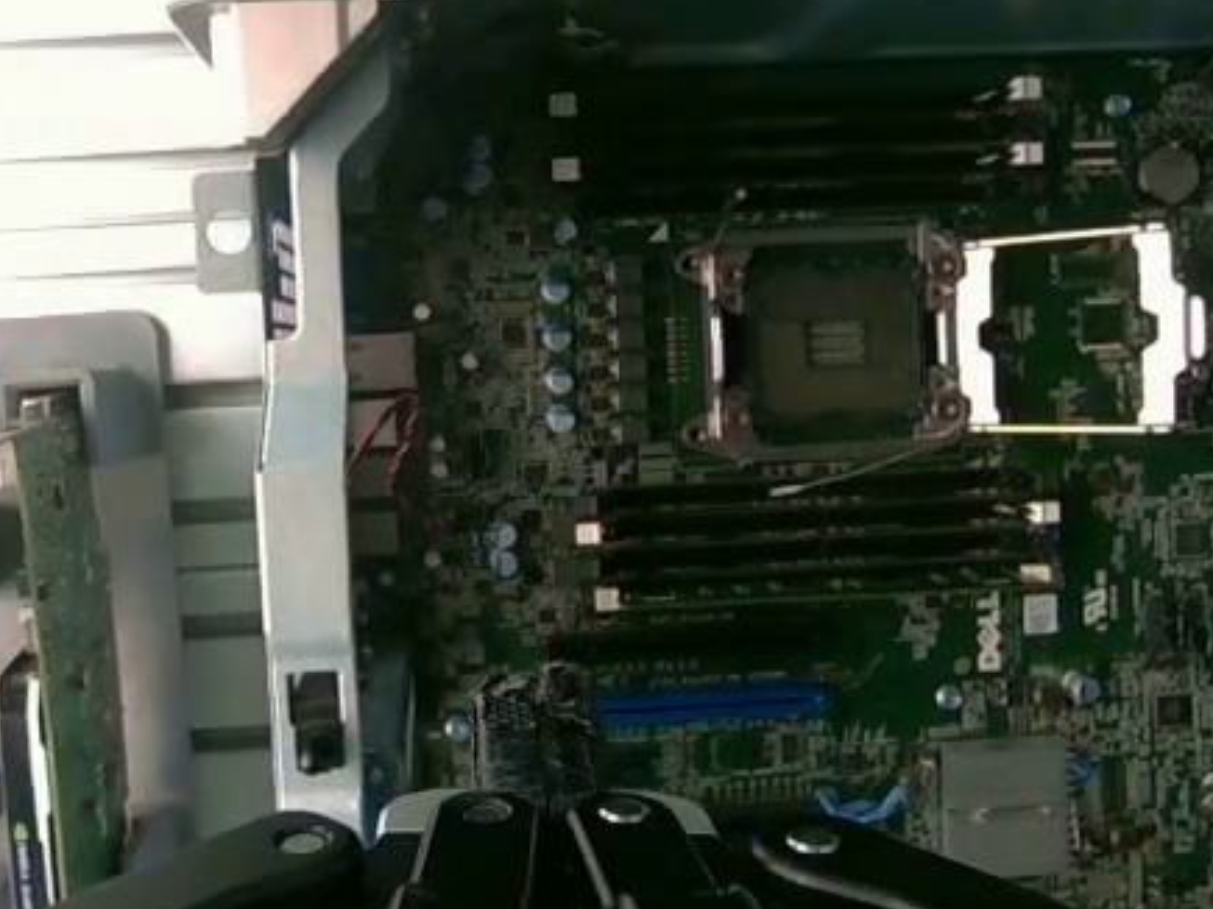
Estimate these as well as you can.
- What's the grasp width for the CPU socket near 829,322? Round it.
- about 8 cm
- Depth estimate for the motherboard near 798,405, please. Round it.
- about 36 cm
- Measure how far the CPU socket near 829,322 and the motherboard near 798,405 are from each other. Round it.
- about 3 cm
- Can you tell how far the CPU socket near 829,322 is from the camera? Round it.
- about 36 cm
